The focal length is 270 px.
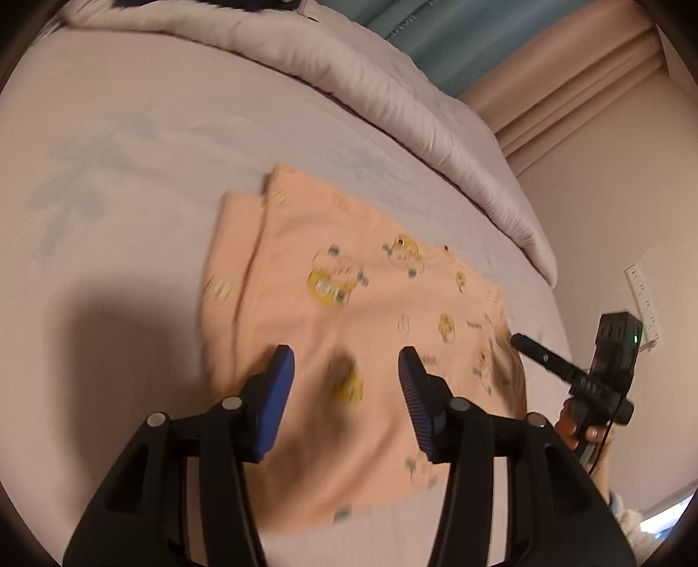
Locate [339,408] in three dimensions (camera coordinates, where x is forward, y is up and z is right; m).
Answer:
(0.136, -0.068, -0.005)

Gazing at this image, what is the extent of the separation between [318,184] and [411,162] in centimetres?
23.8

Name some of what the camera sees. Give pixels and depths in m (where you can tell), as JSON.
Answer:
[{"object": "pale bed sheet", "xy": [109, 196]}, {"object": "rolled pale duvet", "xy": [392, 96], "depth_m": 0.319}, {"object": "small peach garment", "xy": [349, 331], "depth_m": 0.162}, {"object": "socket strip", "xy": [641, 296]}]

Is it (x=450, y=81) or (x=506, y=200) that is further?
(x=450, y=81)

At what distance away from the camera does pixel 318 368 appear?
140 mm

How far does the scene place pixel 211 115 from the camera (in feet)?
0.57

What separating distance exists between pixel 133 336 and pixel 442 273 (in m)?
0.26

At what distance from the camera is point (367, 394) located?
14.9 cm

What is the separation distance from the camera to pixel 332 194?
21.0cm

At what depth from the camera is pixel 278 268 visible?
0.15 meters

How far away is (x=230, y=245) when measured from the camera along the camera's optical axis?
0.462 feet

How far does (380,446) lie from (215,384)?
0.10 m

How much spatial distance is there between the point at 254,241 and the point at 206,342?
0.222ft

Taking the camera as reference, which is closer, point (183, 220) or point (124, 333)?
point (124, 333)

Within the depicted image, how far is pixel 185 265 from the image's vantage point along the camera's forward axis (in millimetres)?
119

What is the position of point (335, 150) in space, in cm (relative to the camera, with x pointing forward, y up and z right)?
(26.0, 14.4, -1.4)

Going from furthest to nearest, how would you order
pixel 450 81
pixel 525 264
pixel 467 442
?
pixel 450 81 > pixel 525 264 > pixel 467 442

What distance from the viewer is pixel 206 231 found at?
135 mm
